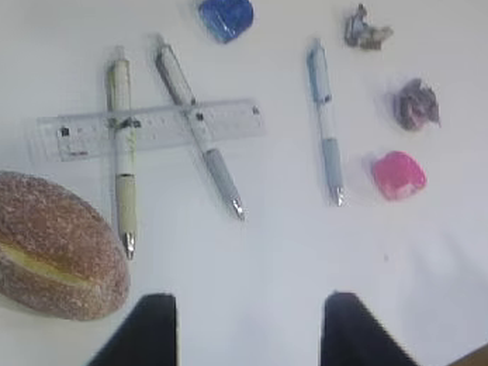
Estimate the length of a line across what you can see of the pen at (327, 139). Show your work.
Actual span: about 13.5 cm
Opposite edges: (314, 46), (337, 204)
Apparent span = sqrt((337 - 314)^2 + (204 - 46)^2) = 160 px
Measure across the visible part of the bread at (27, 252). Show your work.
Actual span: about 6.1 cm
Opposite edges: (7, 294), (61, 186)
Apparent span = sqrt((61 - 7)^2 + (294 - 186)^2) = 121 px
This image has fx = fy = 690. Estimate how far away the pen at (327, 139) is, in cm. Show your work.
Depth = focal length * actual span / apparent span = 690 * 13.5 / 160 = 58.2 cm
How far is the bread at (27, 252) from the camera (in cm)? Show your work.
Depth = focal length * actual span / apparent span = 690 * 6.1 / 121 = 34.8 cm
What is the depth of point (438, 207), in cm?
61.3
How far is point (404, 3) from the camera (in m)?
0.675
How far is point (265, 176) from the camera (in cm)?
52.1
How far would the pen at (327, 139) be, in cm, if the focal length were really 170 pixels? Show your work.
Depth = focal length * actual span / apparent span = 170 * 13.5 / 160 = 14.3 cm
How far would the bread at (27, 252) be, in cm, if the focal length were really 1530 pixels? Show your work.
Depth = focal length * actual span / apparent span = 1530 * 6.1 / 121 = 77.1 cm
